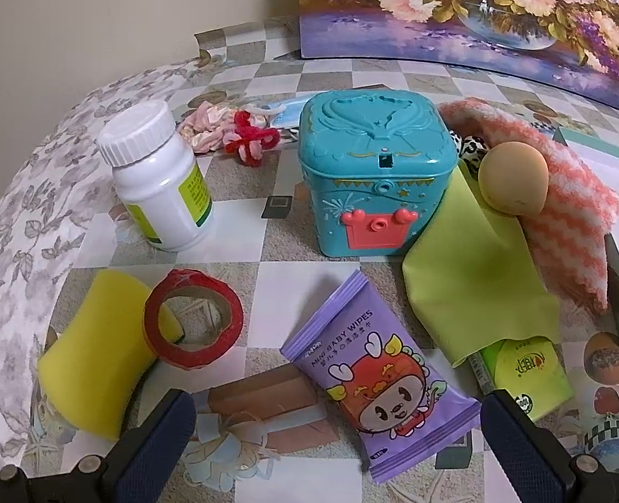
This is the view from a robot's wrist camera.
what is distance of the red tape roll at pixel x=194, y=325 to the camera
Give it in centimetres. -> That's 20.1 cm.
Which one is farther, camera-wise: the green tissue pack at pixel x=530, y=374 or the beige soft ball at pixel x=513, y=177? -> I'd go with the beige soft ball.
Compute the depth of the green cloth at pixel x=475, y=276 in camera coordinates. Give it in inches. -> 7.5 in from the camera.
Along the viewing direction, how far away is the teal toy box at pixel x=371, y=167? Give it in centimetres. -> Looks like 15.2 cm.
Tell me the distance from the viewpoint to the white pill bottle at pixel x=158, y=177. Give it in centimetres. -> Roughly 18.9 cm from the viewpoint.
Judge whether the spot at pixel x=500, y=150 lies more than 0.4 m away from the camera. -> No
